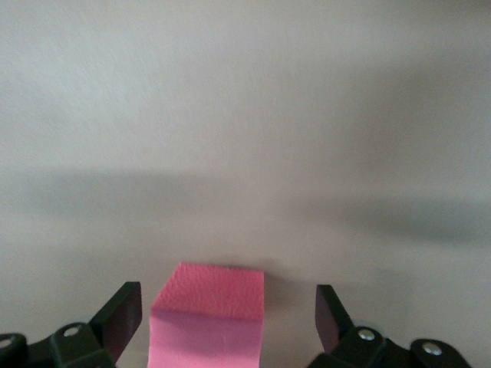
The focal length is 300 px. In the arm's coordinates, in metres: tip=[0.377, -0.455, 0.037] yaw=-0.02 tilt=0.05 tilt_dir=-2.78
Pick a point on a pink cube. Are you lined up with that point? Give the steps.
Pink cube: at (209, 318)
Where the gripper would land: (229, 299)
Offset right in the image ≈ -0.008 m
Offset up in the image ≈ -0.002 m
Image right, in the arm's axes = (cos(yaw), sin(yaw)) = (cos(-0.02), sin(-0.02)) = (1.000, -0.020)
Image up, in the arm's axes = (-sin(yaw), cos(yaw)) = (0.020, 1.000)
Move = offset right × image right + offset up × image up = -0.008 × (1.000, -0.020) + (-0.002) × (0.020, 1.000) = (-0.008, -0.002) m
Target = tip + move = (0.377, -0.455) + (-0.008, -0.002) = (0.369, -0.457) m
Length of the move = √((-0.008)² + (-0.002)²) = 0.008 m
Lined up (within 0.02 m)? 0.008 < 0.02, so yes
